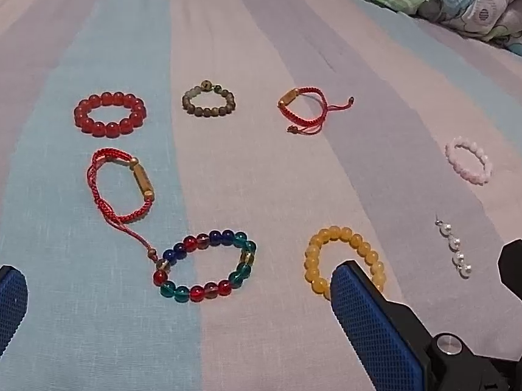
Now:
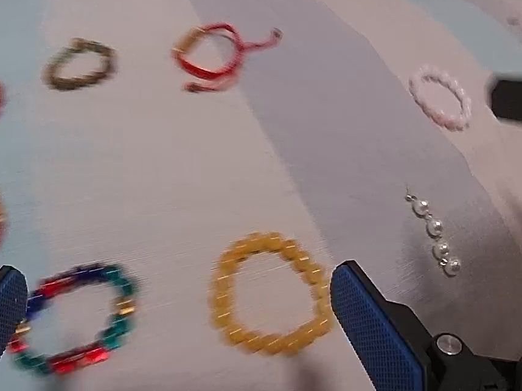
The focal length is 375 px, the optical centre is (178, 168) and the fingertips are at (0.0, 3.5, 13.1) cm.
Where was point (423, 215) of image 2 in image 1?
[447, 235]
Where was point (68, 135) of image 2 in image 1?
[202, 147]
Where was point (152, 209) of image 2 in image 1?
[265, 203]
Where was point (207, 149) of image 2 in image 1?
[303, 171]
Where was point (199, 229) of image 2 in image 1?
[297, 219]
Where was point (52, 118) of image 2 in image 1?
[188, 134]
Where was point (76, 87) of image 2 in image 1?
[206, 115]
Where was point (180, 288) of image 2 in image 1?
[283, 253]
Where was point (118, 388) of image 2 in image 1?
[238, 314]
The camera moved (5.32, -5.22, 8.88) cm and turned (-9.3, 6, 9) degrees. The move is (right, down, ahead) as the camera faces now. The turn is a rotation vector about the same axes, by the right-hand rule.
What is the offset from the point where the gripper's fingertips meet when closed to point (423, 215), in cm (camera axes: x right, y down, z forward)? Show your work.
Same point in image 1: (447, 235)
Lens distortion: noticeable, but triangulation still works here
Without the rotation = (447, 235) rotated by (9.3, -6, -9) degrees = (392, 135)
Shift in y = 135 - 215 = -80 px
Pixels from centre = 135 - 168 = -33 px
Depth = (focal length × move down - pixels from centre × move ahead) / shift = (375 × (-5.22) - (-33) × 8.88) / (-80) = (-1957.5 - (-293.04)) / (-80) = -1664.46 / (-80) = 20.8 cm
Right of the camera ≈ 16.2 cm
Down from the camera ≈ 3.1 cm
Offset = (right, down, depth) - fingertips = (16.2, 3.1, 20.8) - (0.0, 3.5, 13.1) = (16.2, -0.4, 7.7) cm
Between the fingers? no
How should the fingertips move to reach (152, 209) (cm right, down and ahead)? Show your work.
Same point in image 1: (265, 203)
Lens distortion: small
Without the rotation = (265, 203) rotated by (9.3, -6, -9) degrees = (224, 131)
Shift in y = 131 - 209 = -78 px
Pixels from centre = 131 - 168 = -37 px
Depth = (focal length × move down - pixels from centre × move ahead) / shift = (375 × (-5.22) - (-37) × 8.88) / (-78) = (-1957.5 - (-328.56)) / (-78) = -1628.94 / (-78) = 20.9 cm
Right of the camera = (x - centre x) × depth / focal length = (152 - 178) × 20.9 / 375 = -1.4 cm
Down from the camera = (y - centre y) × depth / focal length = (209 - 168) × 20.9 / 375 = 2.3 cm
Offset = (right, down, depth) - fingertips = (-1.4, 2.3, 20.9) - (0.0, 3.5, 13.1) = (-1.4, -1.2, 7.8) cm
Between the fingers? no
